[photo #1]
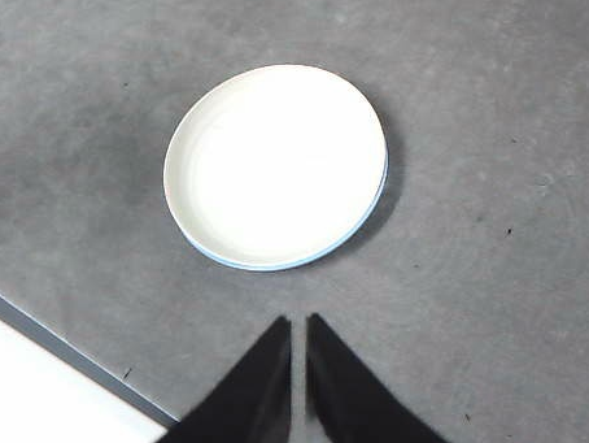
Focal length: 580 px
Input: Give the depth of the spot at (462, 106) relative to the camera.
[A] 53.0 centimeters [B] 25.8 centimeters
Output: A
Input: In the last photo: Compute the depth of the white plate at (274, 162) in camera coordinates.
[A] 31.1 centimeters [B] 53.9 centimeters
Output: B
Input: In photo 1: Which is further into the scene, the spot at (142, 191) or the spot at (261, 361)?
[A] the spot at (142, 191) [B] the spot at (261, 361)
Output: A
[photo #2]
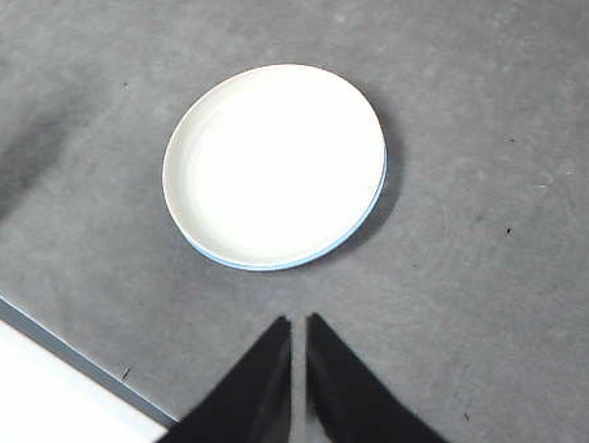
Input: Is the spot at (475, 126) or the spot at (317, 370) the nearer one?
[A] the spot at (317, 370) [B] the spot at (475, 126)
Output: A
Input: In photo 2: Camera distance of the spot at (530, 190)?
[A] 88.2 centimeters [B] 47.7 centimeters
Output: B
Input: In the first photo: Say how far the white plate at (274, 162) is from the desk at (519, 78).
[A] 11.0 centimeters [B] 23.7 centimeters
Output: B
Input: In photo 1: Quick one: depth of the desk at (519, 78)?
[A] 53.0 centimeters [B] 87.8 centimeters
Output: A
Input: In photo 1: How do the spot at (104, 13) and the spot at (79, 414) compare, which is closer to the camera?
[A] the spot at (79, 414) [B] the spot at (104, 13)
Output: A
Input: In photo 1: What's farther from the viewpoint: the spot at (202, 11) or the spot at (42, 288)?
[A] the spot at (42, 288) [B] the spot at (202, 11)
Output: B
